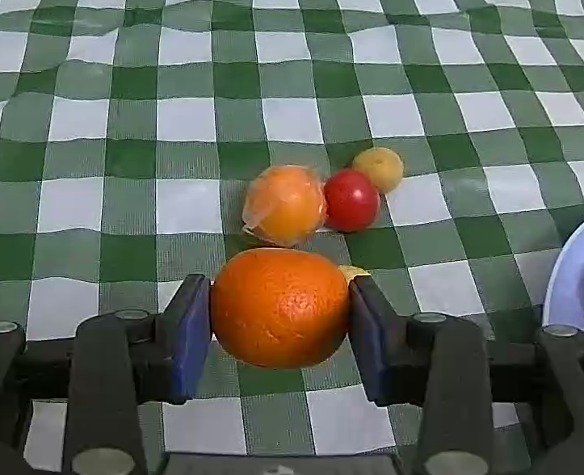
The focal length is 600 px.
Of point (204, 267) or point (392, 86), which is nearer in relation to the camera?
point (204, 267)

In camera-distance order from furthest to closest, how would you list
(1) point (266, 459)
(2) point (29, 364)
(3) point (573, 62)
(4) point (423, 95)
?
(3) point (573, 62) > (4) point (423, 95) > (2) point (29, 364) > (1) point (266, 459)

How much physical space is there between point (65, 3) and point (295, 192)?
0.740 ft

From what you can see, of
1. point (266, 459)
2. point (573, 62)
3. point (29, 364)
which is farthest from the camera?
point (573, 62)

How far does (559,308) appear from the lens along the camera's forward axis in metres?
0.28

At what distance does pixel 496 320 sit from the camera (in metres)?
0.28

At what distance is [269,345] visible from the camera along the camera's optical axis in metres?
0.14

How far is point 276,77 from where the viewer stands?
35.5 centimetres

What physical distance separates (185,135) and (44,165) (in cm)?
7.9

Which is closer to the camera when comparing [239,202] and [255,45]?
[239,202]

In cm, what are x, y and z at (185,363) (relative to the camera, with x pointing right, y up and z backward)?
(-1.9, -2.4, -10.8)

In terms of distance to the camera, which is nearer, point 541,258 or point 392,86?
point 541,258

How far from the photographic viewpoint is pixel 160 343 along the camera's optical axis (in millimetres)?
106

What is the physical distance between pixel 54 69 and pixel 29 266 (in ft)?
0.44

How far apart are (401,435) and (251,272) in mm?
142

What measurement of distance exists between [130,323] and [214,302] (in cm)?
4.0

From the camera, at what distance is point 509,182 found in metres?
0.33

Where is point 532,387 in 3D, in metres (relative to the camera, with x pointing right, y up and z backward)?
(0.040, -0.026, -0.093)

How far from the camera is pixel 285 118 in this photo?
13.44 inches

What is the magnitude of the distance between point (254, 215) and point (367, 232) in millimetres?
64

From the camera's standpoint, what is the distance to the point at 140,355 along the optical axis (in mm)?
102

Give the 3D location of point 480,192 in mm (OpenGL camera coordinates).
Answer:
(106, 23, -328)

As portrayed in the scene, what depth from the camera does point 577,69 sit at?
1.288 feet
